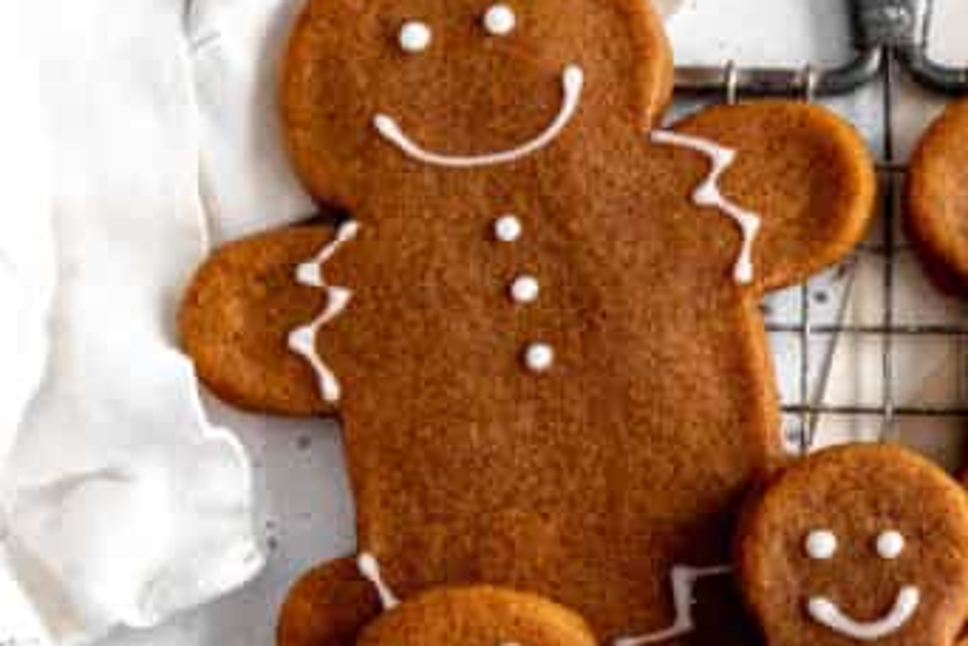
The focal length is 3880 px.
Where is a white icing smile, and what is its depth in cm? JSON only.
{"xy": [485, 157], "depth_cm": 55.8}
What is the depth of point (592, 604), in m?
0.56
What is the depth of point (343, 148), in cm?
55.9
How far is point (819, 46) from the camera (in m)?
0.58
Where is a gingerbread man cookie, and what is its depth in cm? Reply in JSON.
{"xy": [519, 281], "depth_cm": 55.7}
